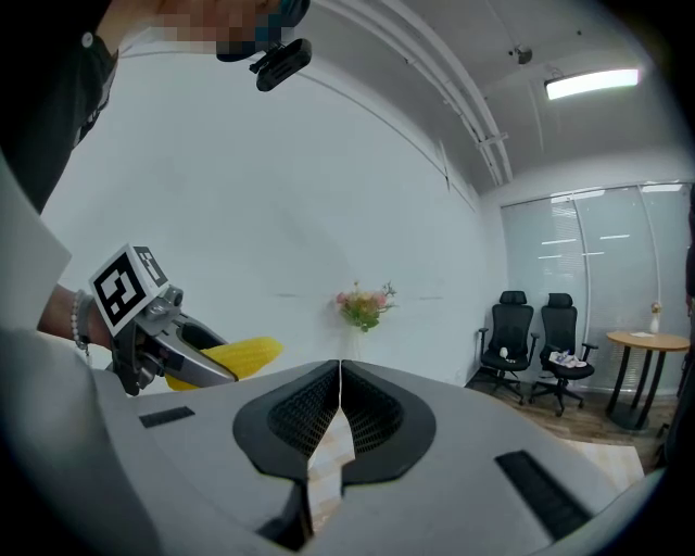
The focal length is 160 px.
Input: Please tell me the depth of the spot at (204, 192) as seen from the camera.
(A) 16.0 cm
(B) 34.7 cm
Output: (B) 34.7 cm
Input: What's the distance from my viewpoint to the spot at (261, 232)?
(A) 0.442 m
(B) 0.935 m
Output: (A) 0.442 m
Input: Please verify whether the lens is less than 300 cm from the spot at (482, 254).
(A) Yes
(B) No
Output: (A) Yes
